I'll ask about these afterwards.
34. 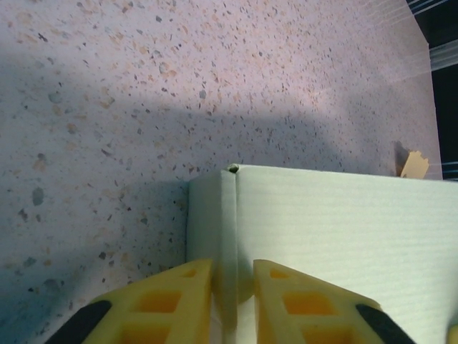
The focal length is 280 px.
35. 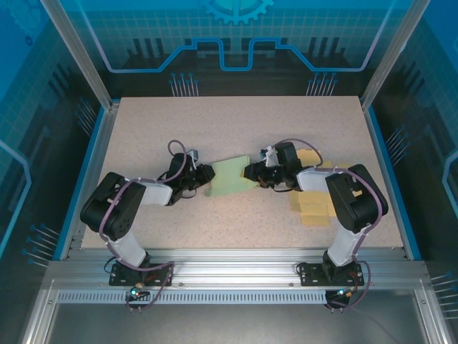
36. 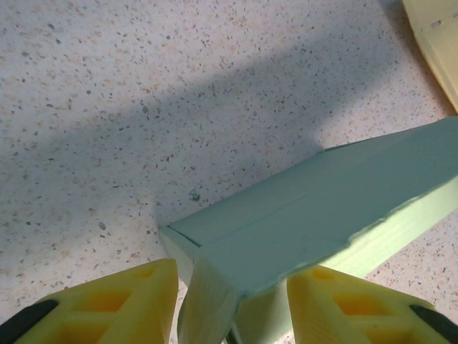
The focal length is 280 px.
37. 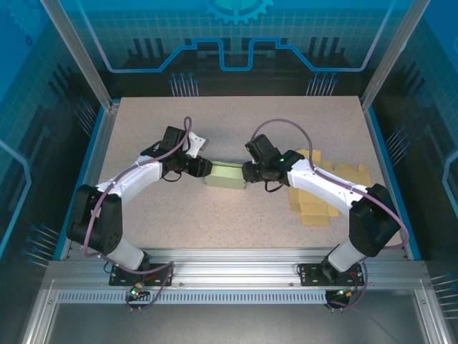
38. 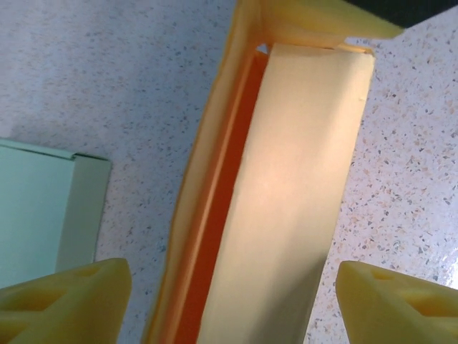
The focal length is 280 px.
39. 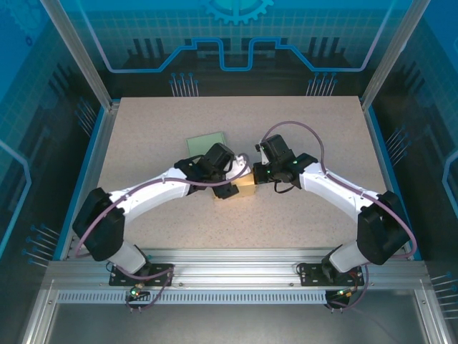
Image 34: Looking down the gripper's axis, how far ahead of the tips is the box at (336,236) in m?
~0.024 metres
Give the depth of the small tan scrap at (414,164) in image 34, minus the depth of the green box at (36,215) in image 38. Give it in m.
0.147 metres
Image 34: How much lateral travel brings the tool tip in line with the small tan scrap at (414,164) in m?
0.239 metres to the right
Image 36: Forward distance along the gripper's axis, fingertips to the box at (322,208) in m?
~0.012 metres
